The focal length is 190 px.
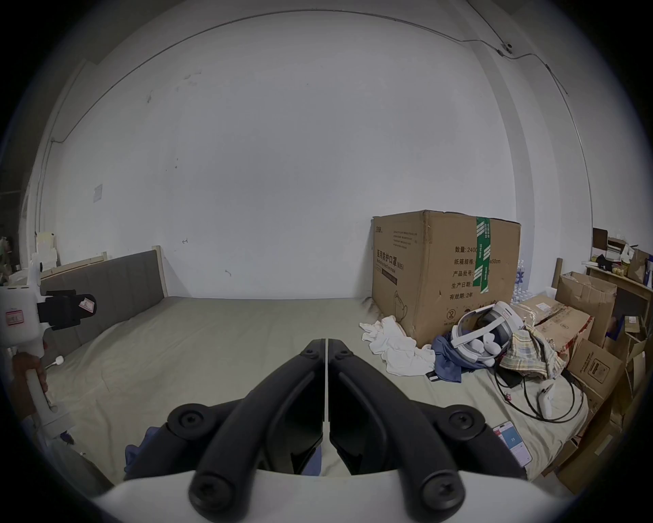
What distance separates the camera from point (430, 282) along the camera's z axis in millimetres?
564

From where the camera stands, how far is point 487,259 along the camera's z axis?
21.91 inches

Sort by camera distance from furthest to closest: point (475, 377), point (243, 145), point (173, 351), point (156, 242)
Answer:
point (156, 242), point (243, 145), point (173, 351), point (475, 377)

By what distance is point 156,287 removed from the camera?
3.369 feet

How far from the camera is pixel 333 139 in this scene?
1.037 meters

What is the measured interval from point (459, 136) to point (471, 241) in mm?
1153

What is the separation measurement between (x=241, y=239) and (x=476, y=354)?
1286 mm

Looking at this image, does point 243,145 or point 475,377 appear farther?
point 243,145

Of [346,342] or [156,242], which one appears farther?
[156,242]

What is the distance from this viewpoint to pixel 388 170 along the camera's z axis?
1.087 metres

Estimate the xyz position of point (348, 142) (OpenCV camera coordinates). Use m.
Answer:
(0.136, -0.738, 1.045)

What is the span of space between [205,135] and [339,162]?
37.76 inches

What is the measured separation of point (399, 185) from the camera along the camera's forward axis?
110.9 cm

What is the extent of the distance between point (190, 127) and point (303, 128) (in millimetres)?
861

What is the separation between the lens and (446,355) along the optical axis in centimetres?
49.7

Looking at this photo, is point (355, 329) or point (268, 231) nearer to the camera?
point (355, 329)

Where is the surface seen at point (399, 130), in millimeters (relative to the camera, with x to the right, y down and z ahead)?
(487, -872, 1034)

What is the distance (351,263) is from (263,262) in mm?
541

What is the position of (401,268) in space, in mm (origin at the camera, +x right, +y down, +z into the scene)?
(299, 24, 729)

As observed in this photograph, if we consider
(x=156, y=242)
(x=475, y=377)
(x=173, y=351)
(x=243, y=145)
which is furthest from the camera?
(x=156, y=242)

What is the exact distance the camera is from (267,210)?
3.621ft

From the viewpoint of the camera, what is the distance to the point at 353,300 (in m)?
1.137

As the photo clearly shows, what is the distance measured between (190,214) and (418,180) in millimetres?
1538
